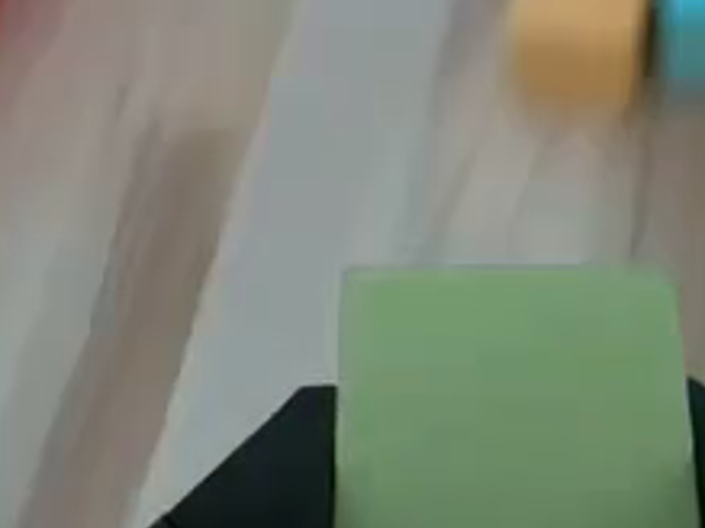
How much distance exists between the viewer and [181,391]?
9.75 inches

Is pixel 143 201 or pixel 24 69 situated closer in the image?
pixel 143 201

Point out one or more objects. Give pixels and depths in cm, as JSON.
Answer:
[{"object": "green cube block", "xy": [516, 439], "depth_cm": 8.8}]

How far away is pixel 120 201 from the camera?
271mm

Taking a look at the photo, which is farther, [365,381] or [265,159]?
[265,159]

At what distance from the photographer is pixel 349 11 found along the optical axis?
0.918ft

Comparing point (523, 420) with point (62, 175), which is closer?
point (523, 420)

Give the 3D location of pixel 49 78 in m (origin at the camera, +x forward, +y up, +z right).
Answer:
(0.291, 0.051, -0.084)

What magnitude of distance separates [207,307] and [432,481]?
0.567ft

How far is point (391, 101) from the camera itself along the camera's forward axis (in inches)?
10.49

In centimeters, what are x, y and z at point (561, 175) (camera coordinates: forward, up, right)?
(24.9, 2.1, 5.0)

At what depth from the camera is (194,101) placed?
27.9cm

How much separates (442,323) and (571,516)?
2.0 cm

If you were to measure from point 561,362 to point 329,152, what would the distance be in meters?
0.179

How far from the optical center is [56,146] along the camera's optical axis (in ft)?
0.925

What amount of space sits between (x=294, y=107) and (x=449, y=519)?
7.76 inches

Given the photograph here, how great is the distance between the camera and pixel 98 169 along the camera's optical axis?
0.908 feet

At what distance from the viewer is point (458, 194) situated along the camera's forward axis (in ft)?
0.829
